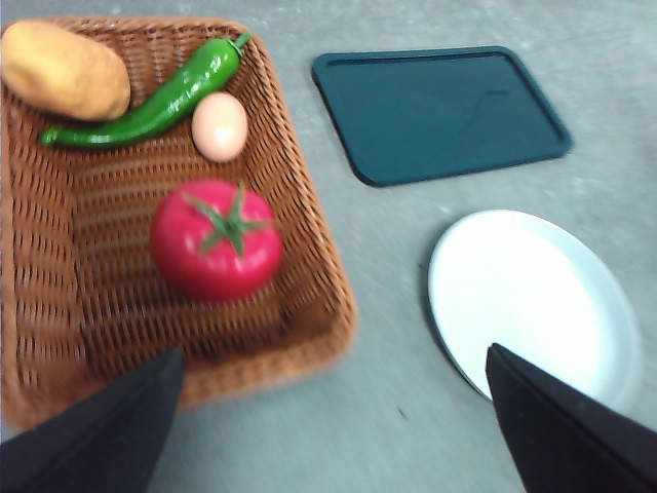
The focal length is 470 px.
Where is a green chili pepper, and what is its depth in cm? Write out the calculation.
Location: (154, 103)
Edges: (76, 146), (242, 55)
Size in pixels = √((242 - 76)² + (146 - 55)²) = 189 px
Physical size ≈ 14.5 cm
Depth = focal length × physical size / size in pixels = 470 × 14.5 / 189 = 36.1 cm
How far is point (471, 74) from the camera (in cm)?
53.7
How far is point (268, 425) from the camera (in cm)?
31.1
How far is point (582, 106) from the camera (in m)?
0.57
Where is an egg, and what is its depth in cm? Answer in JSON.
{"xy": [220, 126], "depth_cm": 35.5}
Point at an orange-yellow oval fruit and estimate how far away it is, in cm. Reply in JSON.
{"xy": [64, 72], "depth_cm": 29.6}
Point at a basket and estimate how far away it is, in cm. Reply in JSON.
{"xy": [62, 298], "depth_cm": 29.5}
